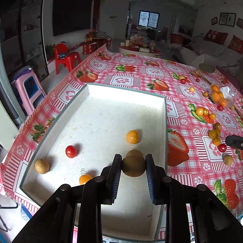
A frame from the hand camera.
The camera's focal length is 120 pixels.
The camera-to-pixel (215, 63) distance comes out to 100.1 cm.
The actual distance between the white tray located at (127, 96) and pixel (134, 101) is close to 2.3 cm.
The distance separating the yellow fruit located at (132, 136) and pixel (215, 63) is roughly 165.9 cm.
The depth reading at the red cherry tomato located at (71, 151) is 17.1 cm.
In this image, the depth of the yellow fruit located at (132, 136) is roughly 19.1 cm.
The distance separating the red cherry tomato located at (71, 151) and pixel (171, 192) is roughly 16.0 cm.
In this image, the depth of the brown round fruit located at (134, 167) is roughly 10.3 cm.
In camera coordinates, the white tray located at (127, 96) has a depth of 28.6 cm.
